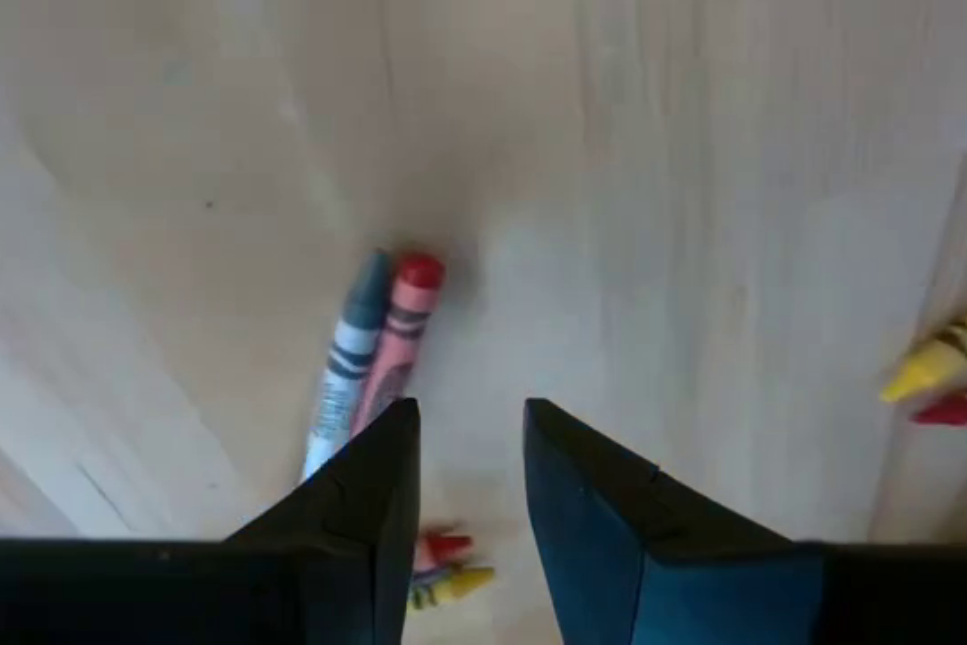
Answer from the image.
Suppose the picture is reflected across a vertical line. Would the pink crayon at pixel (418,269) then sit to the left or right of the yellow crayon at pixel (960,343)?
Answer: Right
In a mirrored, selfie-style preview of this shot, which way from the pink crayon at pixel (418,269) is the yellow crayon at pixel (960,343): left or right?
Answer: Left
